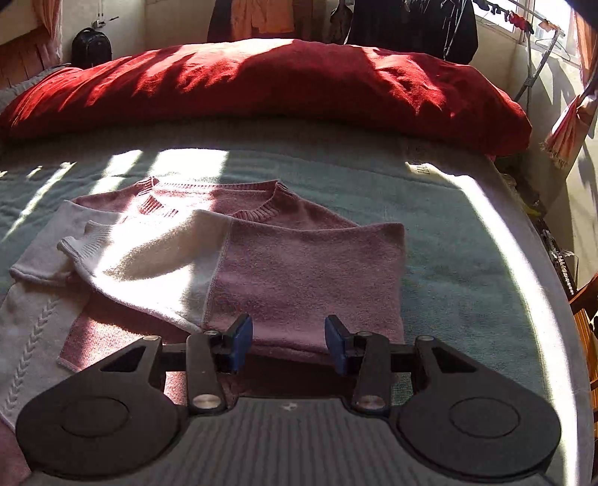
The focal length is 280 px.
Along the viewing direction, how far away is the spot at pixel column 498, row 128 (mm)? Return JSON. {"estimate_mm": 441}
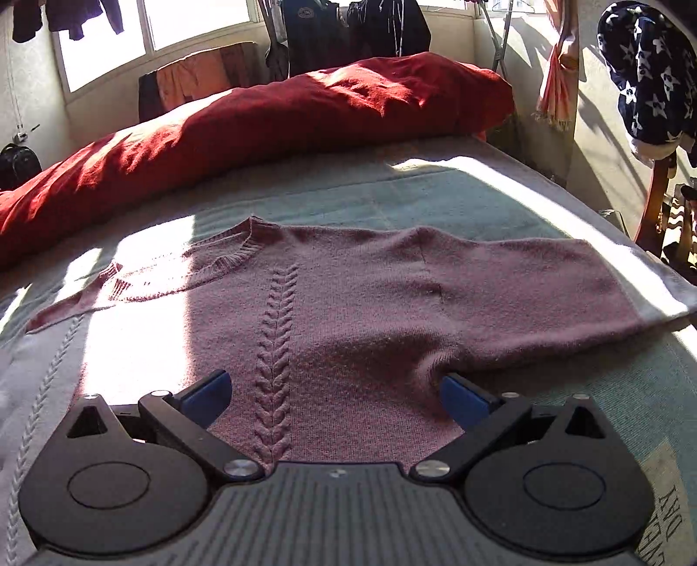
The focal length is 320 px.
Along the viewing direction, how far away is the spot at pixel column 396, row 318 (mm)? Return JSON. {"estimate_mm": 210}
